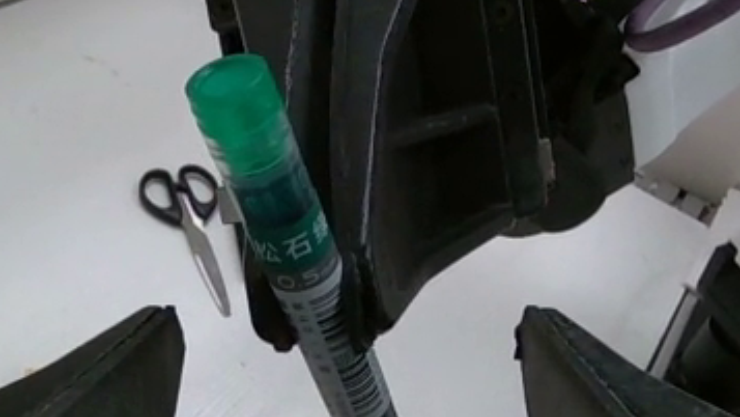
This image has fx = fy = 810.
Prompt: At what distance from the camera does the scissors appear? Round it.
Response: Roughly 64 centimeters

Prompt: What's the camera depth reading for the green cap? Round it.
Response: Roughly 9 centimeters

